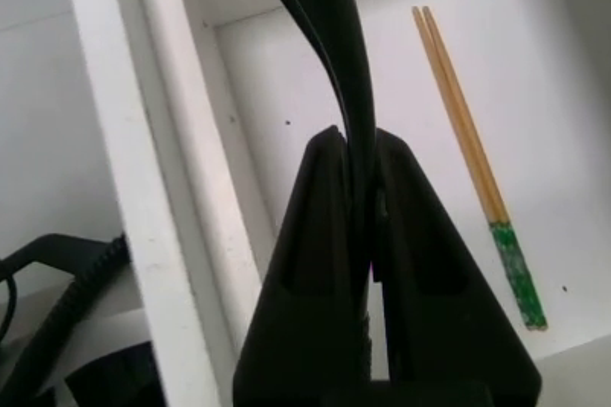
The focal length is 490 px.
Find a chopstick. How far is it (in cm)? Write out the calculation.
Location: (457, 112)
Edges: (422, 11), (538, 328)
Size in the image = √((538 - 422)² + (328 - 11)²) = 338 px
Real size ≈ 23.5 cm
Depth = focal length · real size / size in the image = 490 · 23.5 / 338 = 34.1 cm
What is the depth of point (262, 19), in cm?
36.4
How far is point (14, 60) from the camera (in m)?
0.788
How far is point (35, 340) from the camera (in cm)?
45.1
